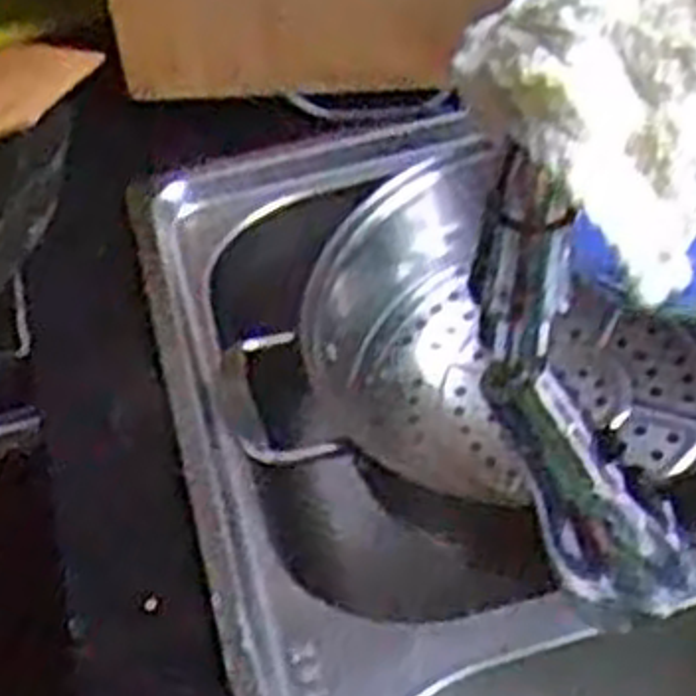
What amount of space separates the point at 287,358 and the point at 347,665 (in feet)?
0.676

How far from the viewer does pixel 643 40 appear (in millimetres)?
351

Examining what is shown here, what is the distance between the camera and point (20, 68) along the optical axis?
0.854 metres

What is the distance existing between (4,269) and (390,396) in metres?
0.228

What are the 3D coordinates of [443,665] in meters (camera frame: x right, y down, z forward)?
(0.042, 0.140, 0.617)

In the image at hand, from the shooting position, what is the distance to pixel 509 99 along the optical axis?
35.7 centimetres

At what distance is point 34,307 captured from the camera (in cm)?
82.0

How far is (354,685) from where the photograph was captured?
618 millimetres

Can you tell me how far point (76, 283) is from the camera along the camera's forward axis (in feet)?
2.702

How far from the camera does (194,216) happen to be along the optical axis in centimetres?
87.0

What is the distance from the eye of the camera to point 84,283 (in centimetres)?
82.4

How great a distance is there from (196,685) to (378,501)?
17.7 cm

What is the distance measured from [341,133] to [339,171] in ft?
0.084

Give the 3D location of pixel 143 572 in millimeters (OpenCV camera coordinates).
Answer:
(-95, 104, 666)

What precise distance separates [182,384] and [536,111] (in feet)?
1.441

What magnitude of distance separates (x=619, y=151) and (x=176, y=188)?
1.706 feet

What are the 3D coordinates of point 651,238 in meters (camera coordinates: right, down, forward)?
(0.080, -0.029, 0.369)

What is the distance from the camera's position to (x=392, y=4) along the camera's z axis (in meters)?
0.898
